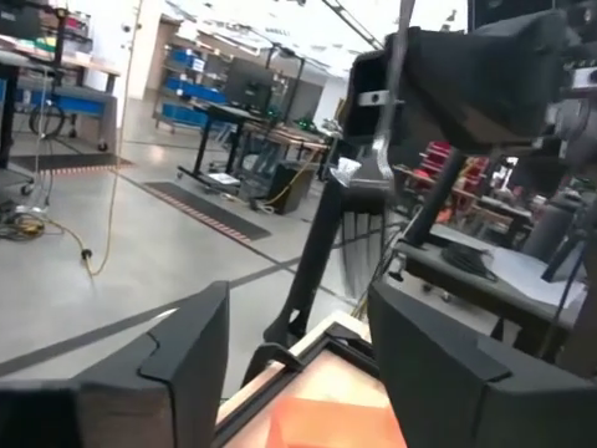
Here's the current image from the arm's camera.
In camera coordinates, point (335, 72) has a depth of eighteen feet.
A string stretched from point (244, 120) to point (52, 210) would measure eight feet.
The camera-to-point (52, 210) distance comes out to nine feet.
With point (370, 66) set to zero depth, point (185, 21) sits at seventeen feet.
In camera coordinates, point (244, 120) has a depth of fifteen feet.
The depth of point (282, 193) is sixteen feet.
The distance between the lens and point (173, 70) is eighteen feet.
